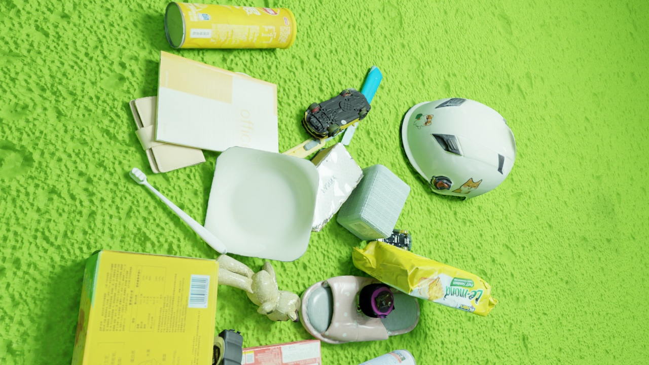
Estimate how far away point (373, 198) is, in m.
0.816
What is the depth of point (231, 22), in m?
0.739
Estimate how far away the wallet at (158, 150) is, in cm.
69.1
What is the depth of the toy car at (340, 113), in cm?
88.4
